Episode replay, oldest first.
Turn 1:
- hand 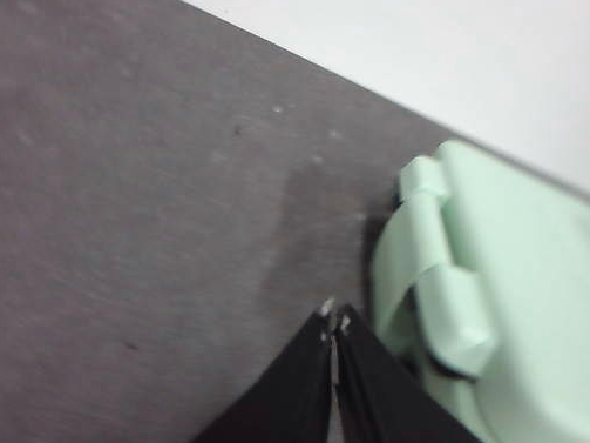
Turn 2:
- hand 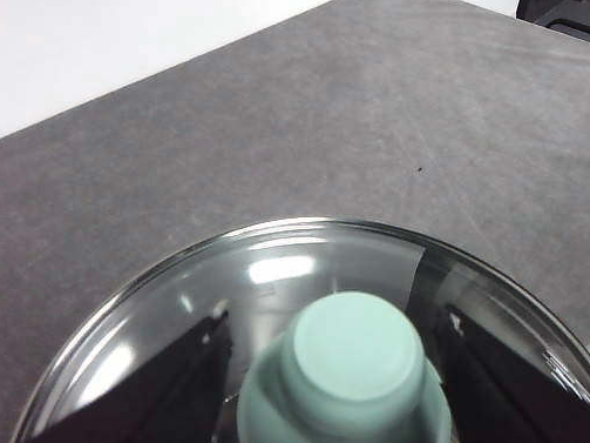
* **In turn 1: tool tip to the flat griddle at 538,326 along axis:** 102 millimetres
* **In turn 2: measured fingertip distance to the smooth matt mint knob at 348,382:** 22 millimetres
